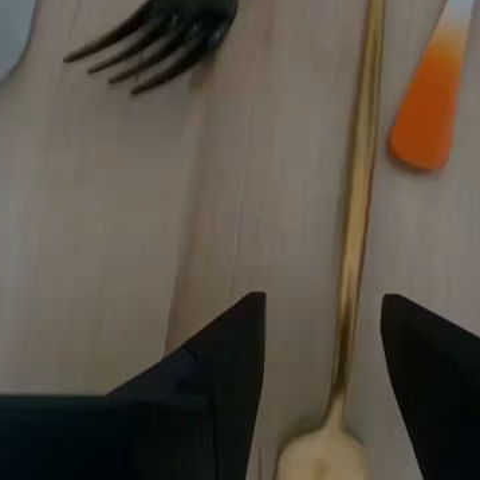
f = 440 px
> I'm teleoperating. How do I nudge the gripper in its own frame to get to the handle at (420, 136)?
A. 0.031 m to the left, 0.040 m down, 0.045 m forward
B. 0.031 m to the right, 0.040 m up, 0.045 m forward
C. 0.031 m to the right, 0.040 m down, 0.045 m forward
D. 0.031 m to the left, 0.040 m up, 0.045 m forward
B. 0.031 m to the right, 0.040 m up, 0.045 m forward
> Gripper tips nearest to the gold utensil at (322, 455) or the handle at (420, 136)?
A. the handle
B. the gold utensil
B. the gold utensil
